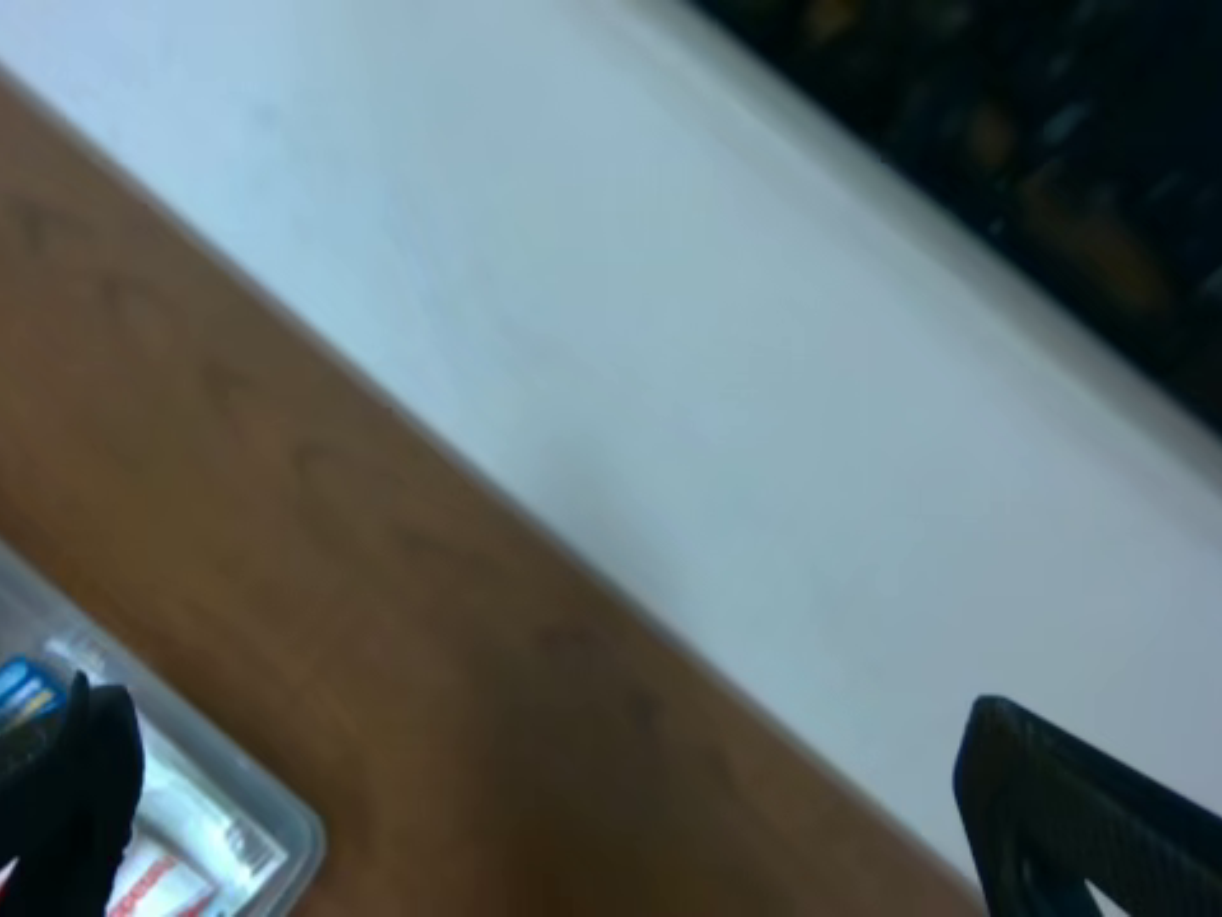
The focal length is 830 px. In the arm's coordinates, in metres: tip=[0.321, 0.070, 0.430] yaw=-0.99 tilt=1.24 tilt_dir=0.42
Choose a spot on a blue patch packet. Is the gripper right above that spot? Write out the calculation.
Blue patch packet: at (21, 691)
Going straight down, the gripper lands: below the image
Error right in the image ≈ -0.117 m
Error up in the image ≈ 0.170 m
Image right, in the arm's axes = (cos(yaw), sin(yaw)) = (cos(-0.99), sin(-0.99)) = (0.549, -0.836)
Image up, in the arm's axes = (-sin(yaw), cos(yaw)) = (0.836, 0.549)
Move = error right × image right + error up × image up = -0.117 × (0.549, -0.836) + 0.170 × (0.836, 0.549) = (0.078, 0.191) m
Target = tip + move = (0.321, 0.070) + (0.078, 0.191) = (0.399, 0.261) m
Length of the move = √(0.078² + 0.191²) = 0.206 m
Lined up (within 0.02 m)? 0.206 ≥ 0.02, so no
